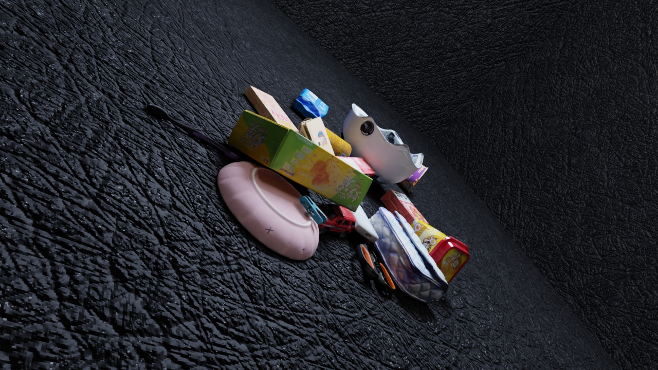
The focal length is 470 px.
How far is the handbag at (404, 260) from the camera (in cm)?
95.6
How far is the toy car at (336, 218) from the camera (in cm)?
84.6
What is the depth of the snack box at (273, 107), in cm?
107.7
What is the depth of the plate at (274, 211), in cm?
72.1
